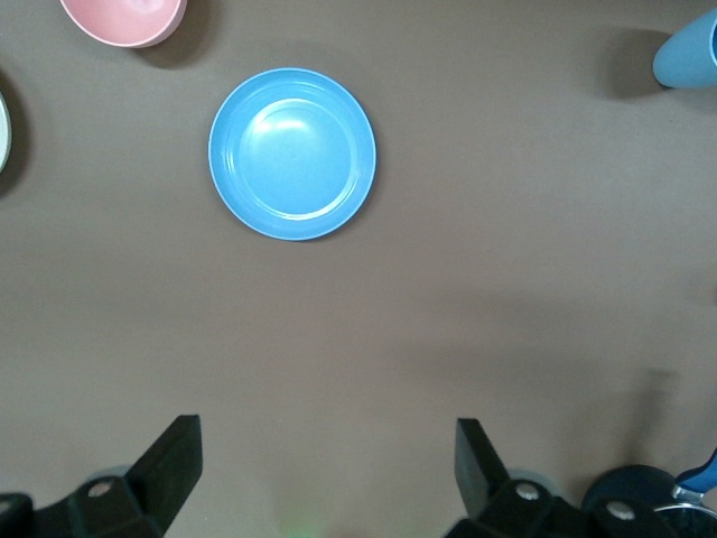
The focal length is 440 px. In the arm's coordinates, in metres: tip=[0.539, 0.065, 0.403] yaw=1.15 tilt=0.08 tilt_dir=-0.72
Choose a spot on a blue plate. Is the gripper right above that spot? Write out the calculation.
Blue plate: at (292, 145)
Where the gripper would land: (357, 257)
Error right in the image ≈ -0.077 m
Error up in the image ≈ 0.141 m
Image right, in the arm's axes = (cos(yaw), sin(yaw)) = (cos(1.15), sin(1.15)) = (0.408, 0.913)
Image up, in the arm's axes = (-sin(yaw), cos(yaw)) = (-0.913, 0.408)
Move = error right · image right + error up · image up = -0.077 · (0.408, 0.913) + 0.141 · (-0.913, 0.408) = (-0.160, -0.013) m
Target = tip + move = (0.539, 0.065) + (-0.160, -0.013) = (0.379, 0.052) m
Distance to move = √((-0.160)² + (-0.013)²) = 0.161 m
Lined up (within 0.02 m)? 0.161 ≥ 0.02, so no
